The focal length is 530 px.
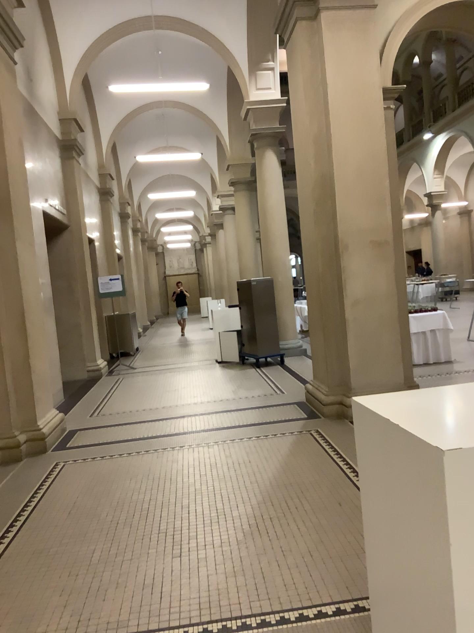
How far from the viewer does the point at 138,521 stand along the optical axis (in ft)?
10.6

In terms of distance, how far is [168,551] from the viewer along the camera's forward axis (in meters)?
2.84

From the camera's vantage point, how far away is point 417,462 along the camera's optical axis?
1.29 metres

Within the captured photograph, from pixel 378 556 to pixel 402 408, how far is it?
49cm

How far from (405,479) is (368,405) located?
30 cm

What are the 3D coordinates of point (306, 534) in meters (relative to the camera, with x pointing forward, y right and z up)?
(2.90, 0.37, -1.20)

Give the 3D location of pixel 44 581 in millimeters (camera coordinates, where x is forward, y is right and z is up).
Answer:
(2676, -979, -1346)

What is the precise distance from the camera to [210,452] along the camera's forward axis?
4.44 meters

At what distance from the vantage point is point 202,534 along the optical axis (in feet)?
9.84

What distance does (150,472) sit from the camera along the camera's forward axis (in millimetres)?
4086

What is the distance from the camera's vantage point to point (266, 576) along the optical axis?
2.53 meters

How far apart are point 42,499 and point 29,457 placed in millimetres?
1251

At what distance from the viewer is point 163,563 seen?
2723 millimetres

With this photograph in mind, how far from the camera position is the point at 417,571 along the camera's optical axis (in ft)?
4.43

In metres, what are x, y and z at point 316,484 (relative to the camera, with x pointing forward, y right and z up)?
(3.58, 0.53, -1.15)
